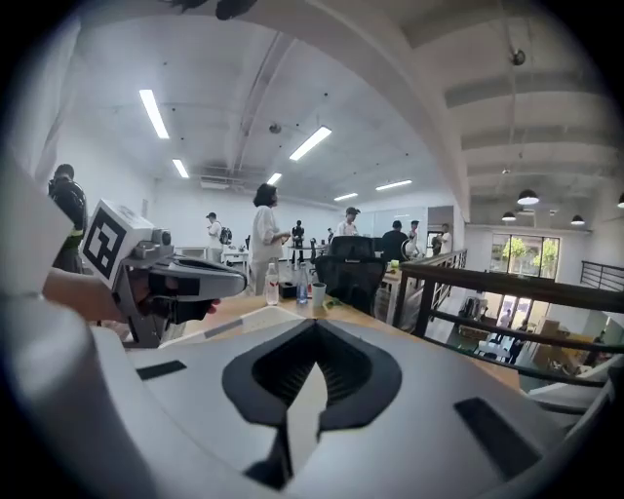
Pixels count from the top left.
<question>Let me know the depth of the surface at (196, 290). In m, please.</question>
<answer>0.12</answer>
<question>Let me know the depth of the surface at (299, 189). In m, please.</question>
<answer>5.62</answer>
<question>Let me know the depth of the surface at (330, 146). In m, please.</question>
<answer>3.48</answer>
